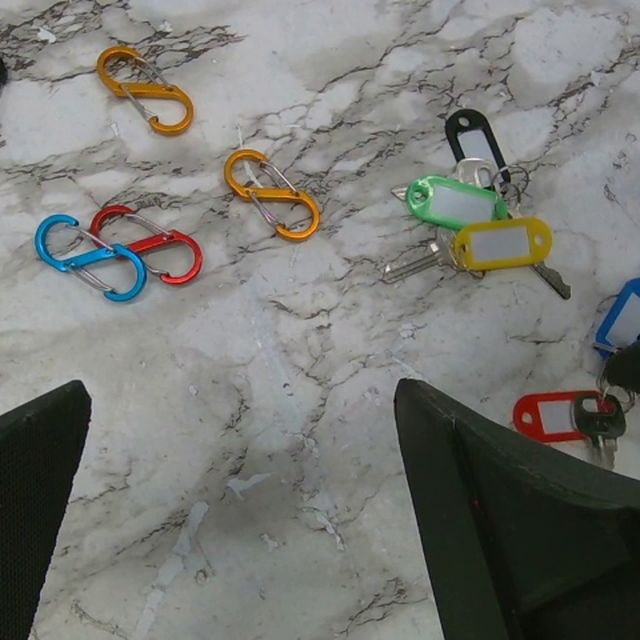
Which direction, right or left, would you tug the orange clip near x=160, y=90 to get it nearer the middle of the image?
right
For someone standing behind the camera and looking the same way, is the blue-tagged key near x=638, y=310 to their right or left?
right
If the yellow-tagged key near x=500, y=243 and the blue-tagged key near x=638, y=310 were packed into a tray keeping their left-to-right order from the photo, which end would the yellow-tagged key near x=500, y=243 go in, left or right?
left
Reading the image line by line, starting at the top like a page of text, which of the blue-tagged key near x=638, y=310 or the orange clip near x=160, y=90 comes later?
the blue-tagged key
If the picture were gradually cropped from its left side, which of the orange clip near x=160, y=90 or the yellow-tagged key near x=500, y=243 would survive longer?
the yellow-tagged key
Relative to the green-tagged key near x=447, y=203, is a rightward gripper move in the camera view a move away from or toward it?
toward
